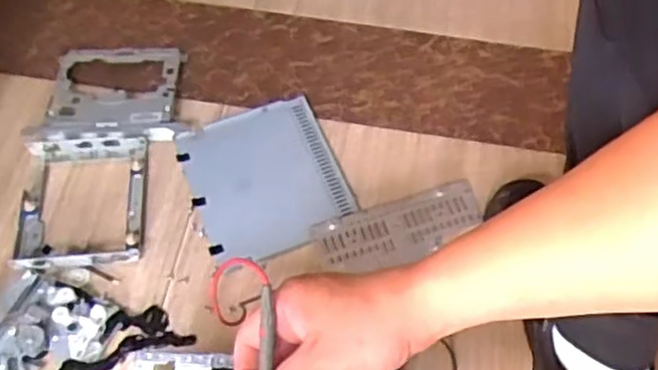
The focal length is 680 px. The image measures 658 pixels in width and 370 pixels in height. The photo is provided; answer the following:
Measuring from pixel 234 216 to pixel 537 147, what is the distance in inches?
13.80

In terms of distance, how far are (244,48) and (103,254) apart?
0.304 m

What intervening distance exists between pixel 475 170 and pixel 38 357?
47.9 centimetres

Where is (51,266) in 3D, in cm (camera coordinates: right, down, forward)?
(-27.4, 8.1, 67.1)

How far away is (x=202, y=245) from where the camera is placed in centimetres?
70.0

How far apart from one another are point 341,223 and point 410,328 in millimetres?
325

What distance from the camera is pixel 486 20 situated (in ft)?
2.871

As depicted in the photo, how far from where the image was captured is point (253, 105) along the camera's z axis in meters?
0.787

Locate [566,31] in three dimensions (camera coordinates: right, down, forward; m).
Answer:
(0.297, -0.192, 0.847)

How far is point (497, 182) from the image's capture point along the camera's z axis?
73.9 centimetres

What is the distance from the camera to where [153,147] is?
75.0 centimetres

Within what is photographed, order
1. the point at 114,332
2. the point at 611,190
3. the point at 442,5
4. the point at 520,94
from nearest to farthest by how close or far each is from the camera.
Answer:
the point at 611,190 < the point at 114,332 < the point at 520,94 < the point at 442,5

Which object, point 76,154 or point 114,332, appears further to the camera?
point 76,154

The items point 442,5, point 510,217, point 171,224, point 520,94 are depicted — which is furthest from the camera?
point 442,5

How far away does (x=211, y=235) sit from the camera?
70.4 cm

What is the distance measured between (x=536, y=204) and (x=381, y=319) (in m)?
0.104

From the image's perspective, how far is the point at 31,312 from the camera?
639 mm

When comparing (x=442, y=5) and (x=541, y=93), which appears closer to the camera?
(x=541, y=93)

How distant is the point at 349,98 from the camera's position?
790 mm

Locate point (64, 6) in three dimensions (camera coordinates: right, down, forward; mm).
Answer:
(-328, -222, 843)

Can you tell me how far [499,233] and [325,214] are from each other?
36.8 cm

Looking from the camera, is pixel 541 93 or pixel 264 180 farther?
pixel 541 93

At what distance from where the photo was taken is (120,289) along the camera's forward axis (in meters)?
0.672
